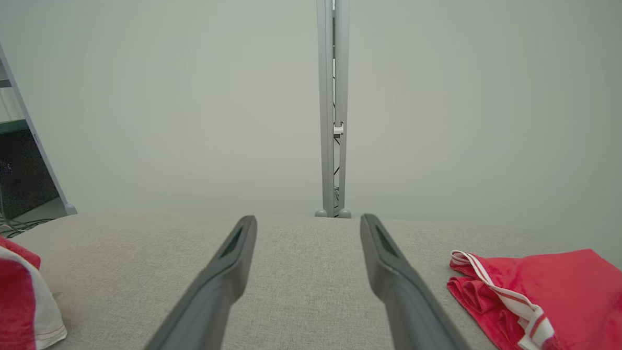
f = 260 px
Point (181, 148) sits 789 mm from the camera.
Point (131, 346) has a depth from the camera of 240 mm.
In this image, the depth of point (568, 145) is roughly 647 mm.
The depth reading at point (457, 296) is 291 mm.
